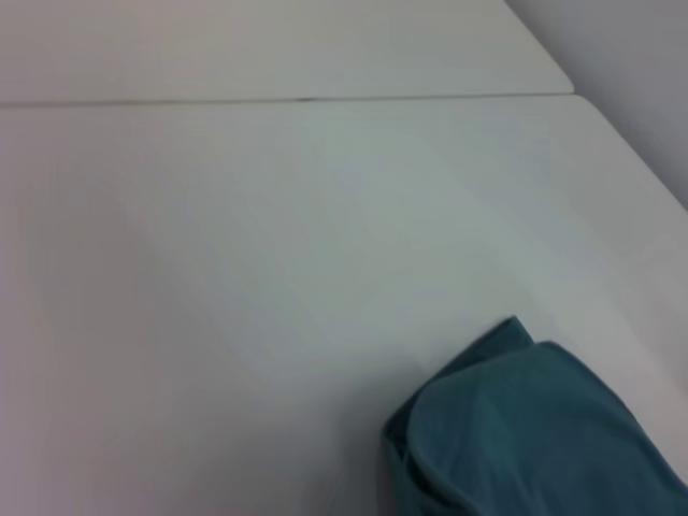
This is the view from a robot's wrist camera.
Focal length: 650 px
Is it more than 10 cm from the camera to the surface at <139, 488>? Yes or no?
Yes.
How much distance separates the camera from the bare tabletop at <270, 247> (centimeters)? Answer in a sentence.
The bare tabletop at <270, 247> has a depth from the camera of 35.2 cm.
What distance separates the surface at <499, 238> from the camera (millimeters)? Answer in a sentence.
The distance between the lens and the surface at <499, 238> is 485 mm.
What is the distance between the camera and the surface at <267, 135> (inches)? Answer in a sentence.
In this image, the depth of the surface at <267, 135> is roughly 16.1 in.
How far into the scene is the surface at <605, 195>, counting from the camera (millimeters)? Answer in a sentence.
The surface at <605, 195> appears at a camera distance of 640 mm.
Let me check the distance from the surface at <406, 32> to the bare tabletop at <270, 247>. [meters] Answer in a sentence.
The straight-line distance between the surface at <406, 32> and the bare tabletop at <270, 247> is 0.350 m.
